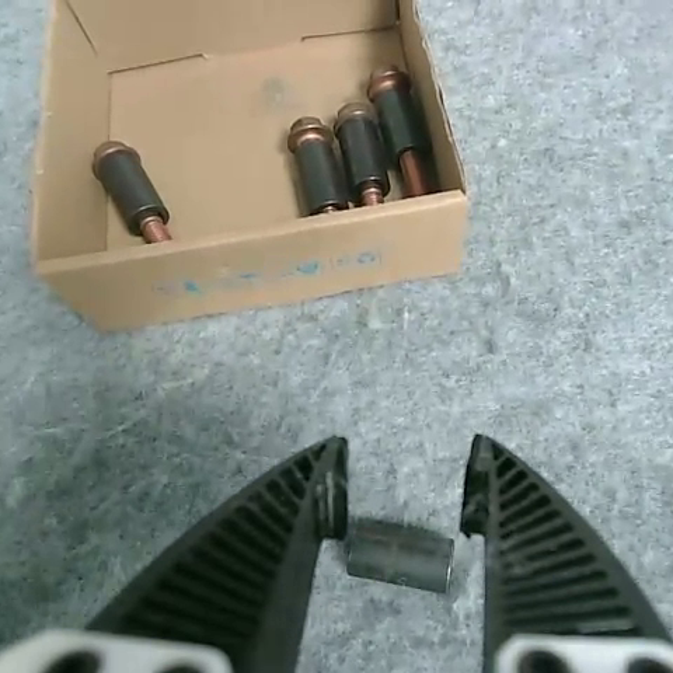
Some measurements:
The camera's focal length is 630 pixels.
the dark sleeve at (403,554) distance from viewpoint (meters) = 0.207
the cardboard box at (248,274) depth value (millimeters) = 236
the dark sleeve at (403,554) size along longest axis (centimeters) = 3.6
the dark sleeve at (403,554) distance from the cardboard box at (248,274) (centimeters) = 11.4
